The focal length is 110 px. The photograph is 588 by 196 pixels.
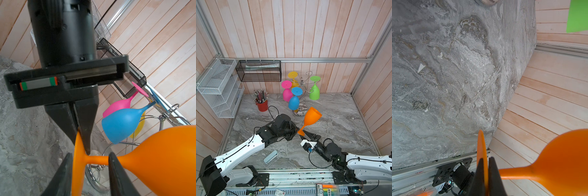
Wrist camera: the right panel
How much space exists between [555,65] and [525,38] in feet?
0.949

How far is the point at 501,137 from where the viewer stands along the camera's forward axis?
0.732 metres

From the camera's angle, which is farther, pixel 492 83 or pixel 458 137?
pixel 492 83

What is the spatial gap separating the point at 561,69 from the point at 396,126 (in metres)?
0.817

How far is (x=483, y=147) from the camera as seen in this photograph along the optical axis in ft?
0.298

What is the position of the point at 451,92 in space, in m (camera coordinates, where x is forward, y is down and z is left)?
(0.299, -0.014, 0.106)

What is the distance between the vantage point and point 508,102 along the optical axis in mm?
685

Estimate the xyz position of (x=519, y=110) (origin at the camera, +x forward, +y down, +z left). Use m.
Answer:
(0.732, 0.080, -0.191)

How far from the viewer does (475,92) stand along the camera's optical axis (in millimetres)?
382

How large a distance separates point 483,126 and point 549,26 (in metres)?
0.613

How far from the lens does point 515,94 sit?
769mm

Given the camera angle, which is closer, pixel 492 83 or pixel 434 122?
pixel 434 122

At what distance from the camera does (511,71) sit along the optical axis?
561 millimetres

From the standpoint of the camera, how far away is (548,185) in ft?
0.329

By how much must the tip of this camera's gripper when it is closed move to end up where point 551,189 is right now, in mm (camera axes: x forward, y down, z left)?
(7, 24, -60)

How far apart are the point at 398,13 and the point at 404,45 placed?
0.142 feet

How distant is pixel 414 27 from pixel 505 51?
1.098ft

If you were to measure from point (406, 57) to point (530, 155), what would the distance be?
0.704m

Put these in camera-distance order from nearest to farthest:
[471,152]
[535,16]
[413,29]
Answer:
1. [413,29]
2. [471,152]
3. [535,16]

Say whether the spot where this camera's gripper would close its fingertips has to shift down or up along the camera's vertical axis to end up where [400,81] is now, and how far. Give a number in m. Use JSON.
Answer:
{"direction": "up", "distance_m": 0.082}

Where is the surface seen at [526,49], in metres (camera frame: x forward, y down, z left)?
(0.617, -0.249, -0.198)

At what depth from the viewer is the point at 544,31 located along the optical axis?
658 millimetres

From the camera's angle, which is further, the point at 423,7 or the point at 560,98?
the point at 560,98

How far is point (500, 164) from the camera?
695 millimetres

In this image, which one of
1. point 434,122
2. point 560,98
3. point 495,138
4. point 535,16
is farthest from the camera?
point 495,138

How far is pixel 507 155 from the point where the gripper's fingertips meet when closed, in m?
0.673

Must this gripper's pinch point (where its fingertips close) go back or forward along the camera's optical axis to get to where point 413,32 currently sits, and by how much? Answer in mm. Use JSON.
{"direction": "forward", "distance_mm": 97}
